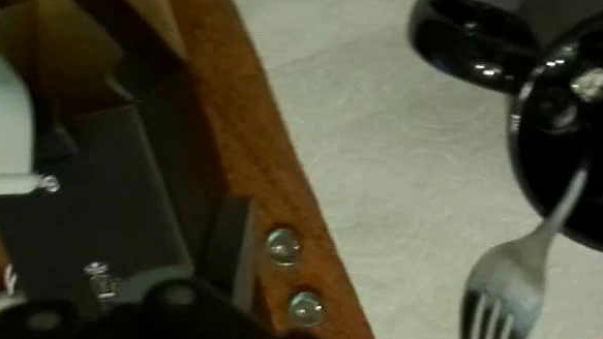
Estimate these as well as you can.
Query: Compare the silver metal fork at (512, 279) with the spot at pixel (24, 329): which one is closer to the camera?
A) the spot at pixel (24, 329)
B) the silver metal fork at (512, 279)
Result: A
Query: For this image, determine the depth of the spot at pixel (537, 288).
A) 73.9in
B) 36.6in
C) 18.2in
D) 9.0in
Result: D
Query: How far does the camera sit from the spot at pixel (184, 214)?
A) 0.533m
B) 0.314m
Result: B
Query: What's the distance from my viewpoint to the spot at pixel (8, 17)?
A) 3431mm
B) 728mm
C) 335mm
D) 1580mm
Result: C
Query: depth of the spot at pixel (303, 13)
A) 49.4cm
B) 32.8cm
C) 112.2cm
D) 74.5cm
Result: B
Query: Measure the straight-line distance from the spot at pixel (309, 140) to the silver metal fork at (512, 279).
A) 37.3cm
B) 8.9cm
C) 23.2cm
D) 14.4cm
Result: D
